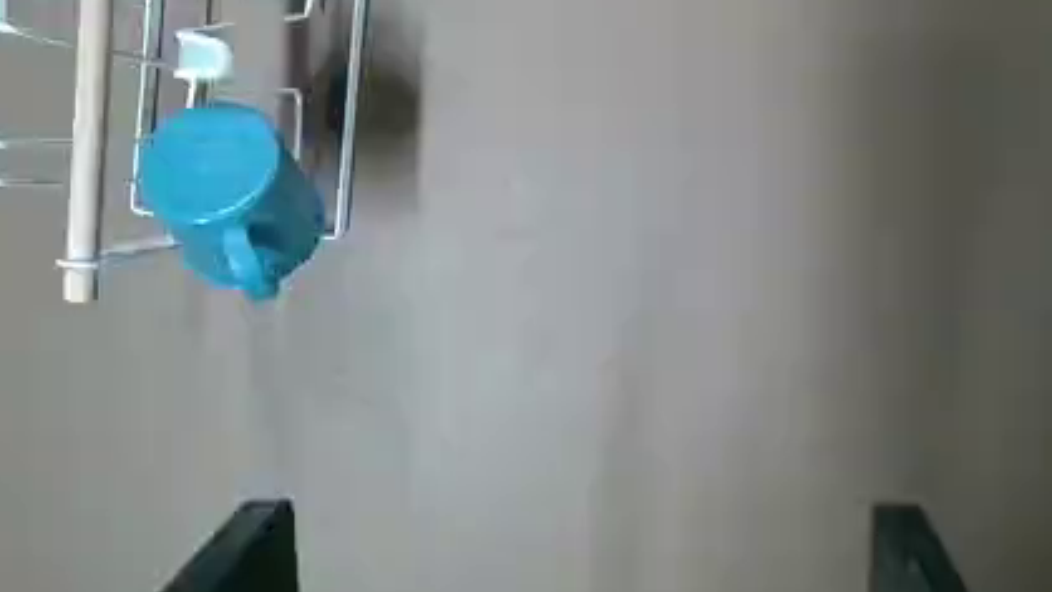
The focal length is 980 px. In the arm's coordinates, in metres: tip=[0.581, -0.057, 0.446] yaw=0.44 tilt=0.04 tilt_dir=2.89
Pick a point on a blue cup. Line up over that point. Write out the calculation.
Blue cup: at (220, 177)
Going straight down, the gripper lands at: (661, 211)
Gap right in the picture: about -0.198 m
Gap up in the picture: about 0.032 m
Picture right, in the arm's axes = (cos(yaw), sin(yaw)) = (cos(0.44), sin(0.44)) = (0.905, 0.426)
Picture up, in the arm's axes = (-sin(yaw), cos(yaw)) = (-0.426, 0.905)
Move = gap right * picture right + gap up * picture up = -0.198 * (0.905, 0.426) + 0.032 * (-0.426, 0.905) = (-0.193, -0.055) m
New position = tip + move = (0.581, -0.057) + (-0.193, -0.055) = (0.388, -0.112) m
Length of the move = sqrt((-0.193)^2 + (-0.055)^2) = 0.201 m
Already lined up (within 0.02 m)? 0.201 >= 0.02, so no
